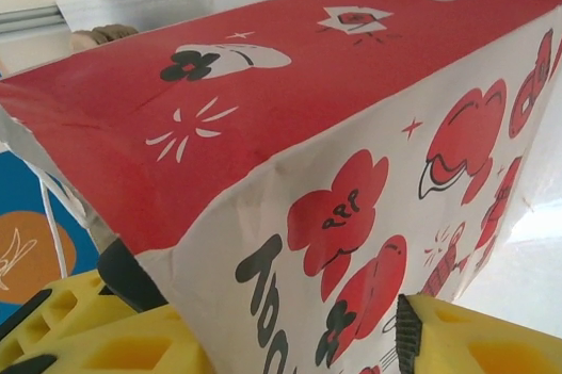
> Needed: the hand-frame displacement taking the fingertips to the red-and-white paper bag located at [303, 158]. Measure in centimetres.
Left 0.3cm / up 3.2cm / forward 1.3cm
